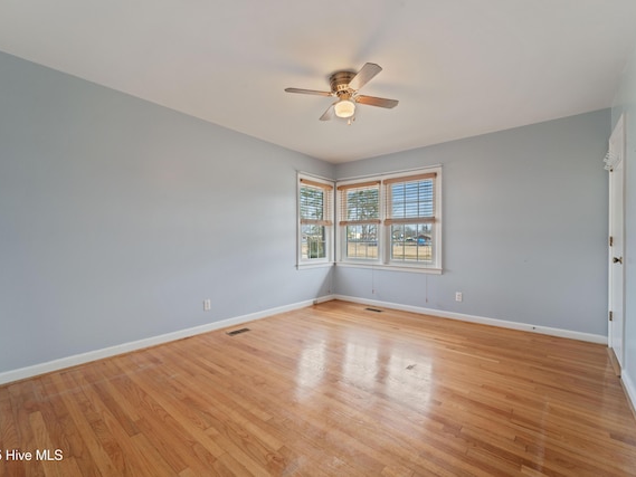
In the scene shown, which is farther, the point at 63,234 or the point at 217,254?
the point at 217,254

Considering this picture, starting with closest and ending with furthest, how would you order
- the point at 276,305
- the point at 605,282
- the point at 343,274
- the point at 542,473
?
the point at 542,473, the point at 605,282, the point at 276,305, the point at 343,274

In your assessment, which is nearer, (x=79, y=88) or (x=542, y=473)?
(x=542, y=473)

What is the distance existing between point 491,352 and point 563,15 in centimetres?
280

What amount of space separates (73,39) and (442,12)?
2600 mm

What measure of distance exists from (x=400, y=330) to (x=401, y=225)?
179 centimetres

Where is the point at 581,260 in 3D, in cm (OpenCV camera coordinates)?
(298, 25, 326)

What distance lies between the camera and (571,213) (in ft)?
10.9

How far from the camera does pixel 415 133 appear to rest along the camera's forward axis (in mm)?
3911

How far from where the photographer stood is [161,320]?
125 inches

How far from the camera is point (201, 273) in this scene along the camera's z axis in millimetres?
3532

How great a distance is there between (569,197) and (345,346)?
3075 millimetres

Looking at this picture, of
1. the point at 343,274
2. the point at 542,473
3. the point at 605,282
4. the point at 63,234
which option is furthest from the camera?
the point at 343,274

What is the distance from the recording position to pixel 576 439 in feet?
5.46

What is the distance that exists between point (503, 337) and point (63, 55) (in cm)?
505

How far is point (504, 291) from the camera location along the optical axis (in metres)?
3.75

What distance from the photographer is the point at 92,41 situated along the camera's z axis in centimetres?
215

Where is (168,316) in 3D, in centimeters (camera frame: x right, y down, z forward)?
(-168, 88, 324)

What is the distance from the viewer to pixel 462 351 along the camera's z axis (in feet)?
9.71

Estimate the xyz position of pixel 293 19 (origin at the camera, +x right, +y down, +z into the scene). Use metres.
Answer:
(-0.16, -1.43, 1.88)

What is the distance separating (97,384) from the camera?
2292 millimetres

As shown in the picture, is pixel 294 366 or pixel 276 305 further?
pixel 276 305

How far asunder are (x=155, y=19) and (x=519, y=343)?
4.38m
